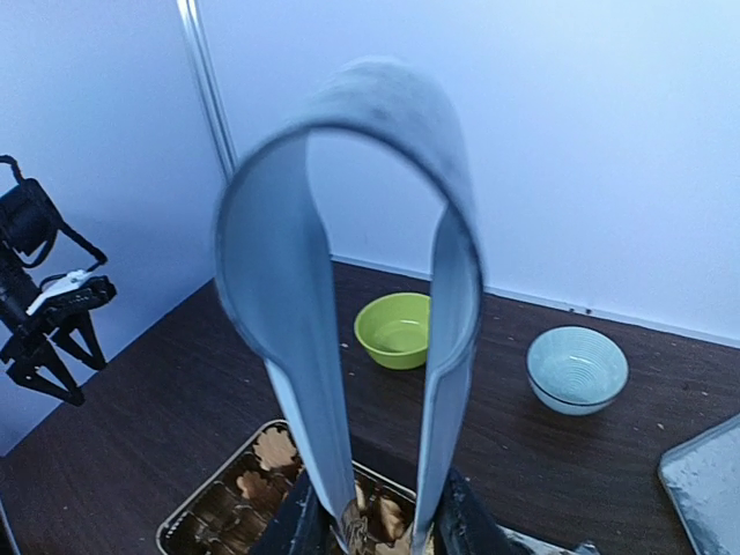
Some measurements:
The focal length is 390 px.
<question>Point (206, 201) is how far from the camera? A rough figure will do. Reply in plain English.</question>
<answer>The range from the camera to point (206, 201) is 75 cm.</answer>
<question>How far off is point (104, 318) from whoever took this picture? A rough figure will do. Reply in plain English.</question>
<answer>From where the picture was taken, point (104, 318) is about 59 cm away.</answer>
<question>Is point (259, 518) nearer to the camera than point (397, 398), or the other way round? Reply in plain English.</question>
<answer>Between point (397, 398) and point (259, 518), the one that comes first in depth is point (259, 518).</answer>
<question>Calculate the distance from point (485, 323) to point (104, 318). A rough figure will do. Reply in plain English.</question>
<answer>Taking depth into account, point (485, 323) and point (104, 318) are 64 cm apart.</answer>
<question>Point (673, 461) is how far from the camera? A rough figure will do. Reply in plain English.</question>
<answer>From the viewpoint of this photo, point (673, 461) is 29 cm away.</answer>
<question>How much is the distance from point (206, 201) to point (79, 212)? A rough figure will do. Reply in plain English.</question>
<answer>Measured in 3D, the distance from point (206, 201) to point (79, 212) is 28 cm.</answer>
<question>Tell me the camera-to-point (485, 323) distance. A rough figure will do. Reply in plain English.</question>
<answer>Point (485, 323) has a depth from the camera of 52 cm.</answer>
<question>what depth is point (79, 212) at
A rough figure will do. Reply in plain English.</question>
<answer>From where the picture was taken, point (79, 212) is about 52 cm away.</answer>
